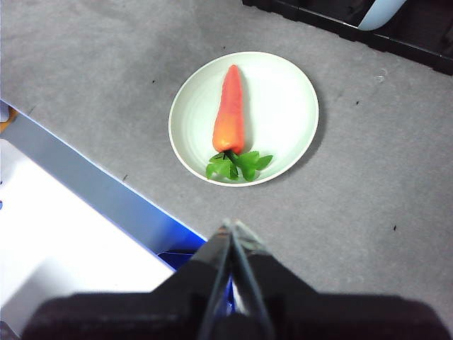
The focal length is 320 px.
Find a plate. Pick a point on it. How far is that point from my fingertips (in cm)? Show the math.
Where the fingertips would meet: pixel (231, 230), depth ≈ 13.4 cm
Plate: pixel (280, 100), depth ≈ 43.3 cm
Forward = object depth - fingertip depth = 43.3 - 13.4 = 29.9 cm
Right of the fingertips ≈ 6.6 cm
Down from the fingertips ≈ -11.8 cm
Total distance = √(forward² + right² + down²) = √(29.9² + 6.6² + (-11.8)²) = 32.8 cm
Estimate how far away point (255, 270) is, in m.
0.091
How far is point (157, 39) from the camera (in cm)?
52.1
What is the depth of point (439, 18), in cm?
42.7
